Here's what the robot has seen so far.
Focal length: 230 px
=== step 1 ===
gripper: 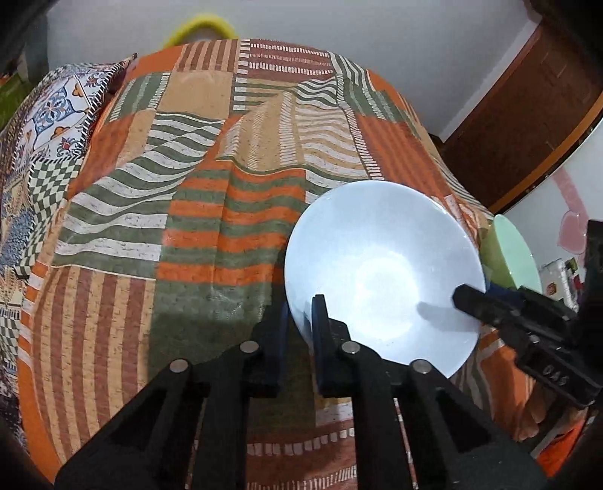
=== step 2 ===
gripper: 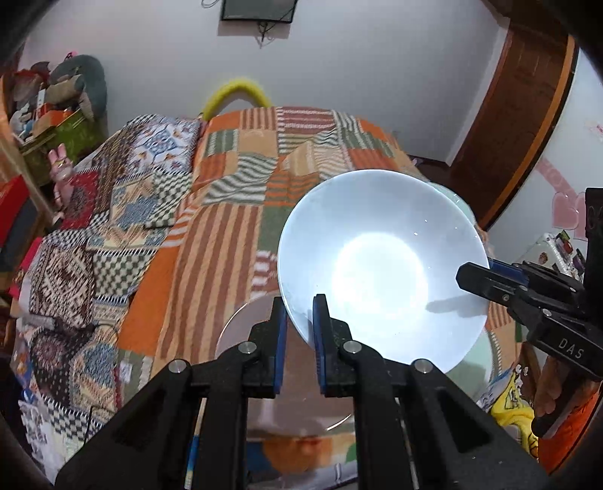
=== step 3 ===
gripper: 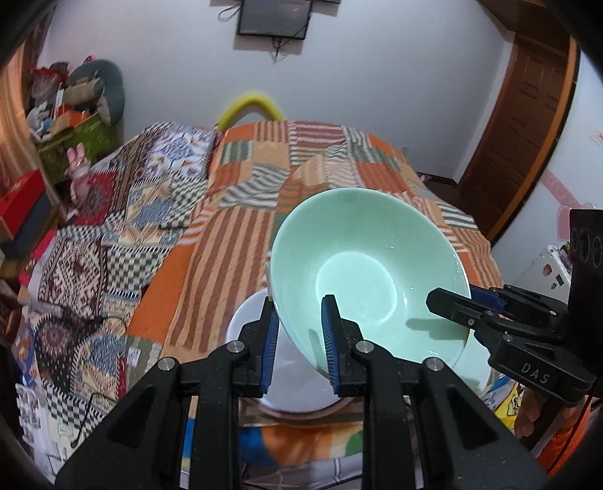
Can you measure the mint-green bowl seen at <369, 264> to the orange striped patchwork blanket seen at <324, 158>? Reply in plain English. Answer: The distance from the mint-green bowl seen at <369, 264> to the orange striped patchwork blanket seen at <324, 158> is 21.3 inches.
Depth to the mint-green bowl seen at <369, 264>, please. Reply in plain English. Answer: From the lens, the mint-green bowl seen at <369, 264> is about 7.0 inches away.
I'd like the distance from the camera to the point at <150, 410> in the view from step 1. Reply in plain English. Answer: The point at <150, 410> in the view from step 1 has a depth from the camera of 1.7 inches.
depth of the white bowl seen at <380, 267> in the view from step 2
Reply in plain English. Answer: The picture puts the white bowl seen at <380, 267> in the view from step 2 at a depth of 6.6 inches.
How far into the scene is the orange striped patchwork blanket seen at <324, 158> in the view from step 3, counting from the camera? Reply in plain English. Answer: The scene depth at the orange striped patchwork blanket seen at <324, 158> in the view from step 3 is 25.6 inches.
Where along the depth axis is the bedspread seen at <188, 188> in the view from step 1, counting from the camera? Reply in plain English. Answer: The bedspread seen at <188, 188> in the view from step 1 has a depth from the camera of 6.2 inches.
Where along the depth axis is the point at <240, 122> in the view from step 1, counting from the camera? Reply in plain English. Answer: The point at <240, 122> in the view from step 1 sits 8.8 inches from the camera.
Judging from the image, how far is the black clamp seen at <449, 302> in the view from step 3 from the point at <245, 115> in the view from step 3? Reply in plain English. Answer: The vector from the black clamp seen at <449, 302> in the view from step 3 to the point at <245, 115> in the view from step 3 has a length of 59.2 inches.
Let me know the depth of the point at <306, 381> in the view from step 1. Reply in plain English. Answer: Seen from the camera, the point at <306, 381> in the view from step 1 lies at a depth of 4.6 inches.
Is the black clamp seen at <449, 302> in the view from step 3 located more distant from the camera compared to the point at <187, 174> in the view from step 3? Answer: no
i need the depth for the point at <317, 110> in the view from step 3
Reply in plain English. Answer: Looking through the camera, the point at <317, 110> in the view from step 3 is about 53.9 inches away.
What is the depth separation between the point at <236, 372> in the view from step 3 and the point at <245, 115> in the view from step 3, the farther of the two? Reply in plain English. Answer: Seen from the camera, the point at <245, 115> in the view from step 3 lies further off than the point at <236, 372> in the view from step 3 by about 47.6 inches.
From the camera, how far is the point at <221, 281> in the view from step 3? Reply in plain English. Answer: The z-distance from the camera to the point at <221, 281> in the view from step 3 is 12.3 inches.
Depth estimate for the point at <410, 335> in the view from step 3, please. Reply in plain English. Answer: The picture puts the point at <410, 335> in the view from step 3 at a depth of 5.8 inches.
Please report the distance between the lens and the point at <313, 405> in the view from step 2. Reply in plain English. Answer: The depth of the point at <313, 405> in the view from step 2 is 7.9 inches.
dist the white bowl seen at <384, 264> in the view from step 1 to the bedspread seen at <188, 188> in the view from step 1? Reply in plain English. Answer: In the real scene, the white bowl seen at <384, 264> in the view from step 1 and the bedspread seen at <188, 188> in the view from step 1 are separated by 6.3 inches, point to point.
